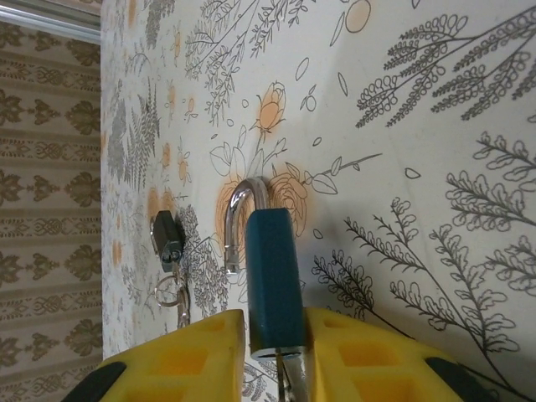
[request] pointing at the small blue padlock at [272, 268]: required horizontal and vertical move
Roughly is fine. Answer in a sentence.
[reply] To line the gripper up with the small blue padlock at [272, 268], it should move 0 centimeters to the left and 2 centimeters up.
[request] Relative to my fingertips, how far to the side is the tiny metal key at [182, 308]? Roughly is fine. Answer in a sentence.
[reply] Relative to the jaws, the side-to-side position of the tiny metal key at [182, 308] is 6 centimeters to the left.
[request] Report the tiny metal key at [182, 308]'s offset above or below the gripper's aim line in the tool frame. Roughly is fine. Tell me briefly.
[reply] It's 8 centimeters down in the gripper's frame.
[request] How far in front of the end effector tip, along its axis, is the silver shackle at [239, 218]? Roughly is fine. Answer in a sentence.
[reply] To be level with the silver shackle at [239, 218], the gripper must still advance 6 centimeters.
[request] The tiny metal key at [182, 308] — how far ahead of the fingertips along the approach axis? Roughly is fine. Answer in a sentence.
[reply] The remaining forward travel before the fingers are even with the tiny metal key at [182, 308] is 9 centimeters.
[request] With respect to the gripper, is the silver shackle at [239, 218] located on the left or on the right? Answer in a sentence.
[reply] Relative to the end effector, the silver shackle at [239, 218] falls on the left.
